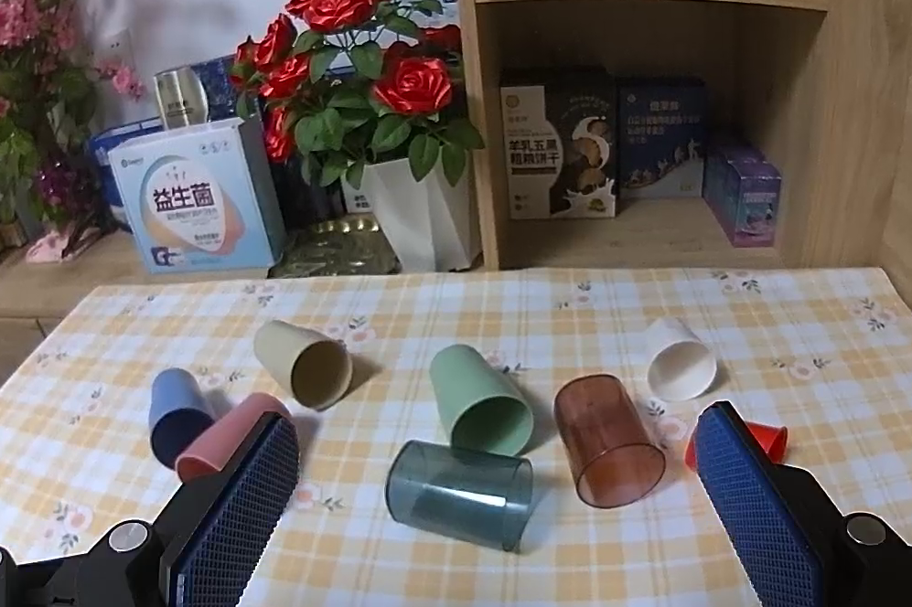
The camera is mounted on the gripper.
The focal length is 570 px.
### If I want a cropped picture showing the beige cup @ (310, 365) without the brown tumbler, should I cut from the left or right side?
right

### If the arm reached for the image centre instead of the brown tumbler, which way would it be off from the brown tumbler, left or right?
left

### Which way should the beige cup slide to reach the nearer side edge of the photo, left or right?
left

